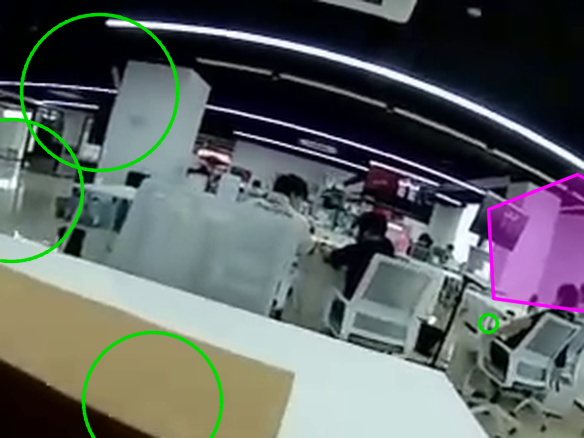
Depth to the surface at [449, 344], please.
3.52 m.
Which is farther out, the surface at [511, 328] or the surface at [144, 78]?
The surface at [144, 78].
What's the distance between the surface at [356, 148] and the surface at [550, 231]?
3.23 m.
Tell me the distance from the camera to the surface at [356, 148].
5.66 m.
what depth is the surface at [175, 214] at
1.09 m.
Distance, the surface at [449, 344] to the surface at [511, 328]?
1.02 m.
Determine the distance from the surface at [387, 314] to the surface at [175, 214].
1.73 m.
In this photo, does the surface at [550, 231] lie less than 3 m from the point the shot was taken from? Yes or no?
No.
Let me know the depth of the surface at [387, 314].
2.44 m.
